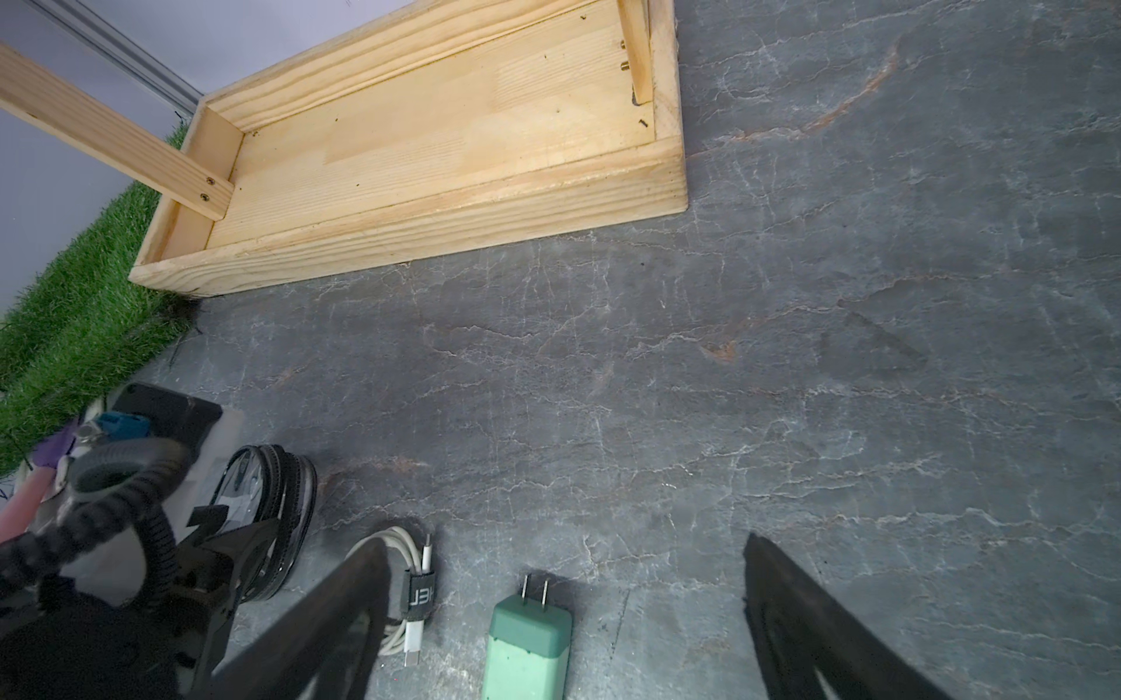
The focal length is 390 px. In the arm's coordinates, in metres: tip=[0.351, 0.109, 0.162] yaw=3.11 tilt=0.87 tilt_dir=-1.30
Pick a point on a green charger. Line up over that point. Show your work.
Green charger: at (531, 628)
Spot straight below the gripper: (652, 525)
Gap right in the image ≈ -0.065 m
Gap up in the image ≈ -0.048 m
Image right, in the arm's axes = (cos(yaw), sin(yaw)) = (cos(3.11), sin(3.11)) = (-1.000, 0.032)
Image up, in the arm's axes = (-sin(yaw), cos(yaw)) = (-0.032, -1.000)
Move = gap right × image right + gap up × image up = -0.065 × (-1.000, 0.032) + (-0.048) × (-0.032, -1.000) = (0.067, 0.046) m
Goal = tip + move = (0.351, 0.109) + (0.067, 0.046) = (0.418, 0.155) m
Length of the move = √(0.067² + 0.046²) = 0.081 m
Lined up before the move (within 0.02 m)? 0.081 ≥ 0.02, so no
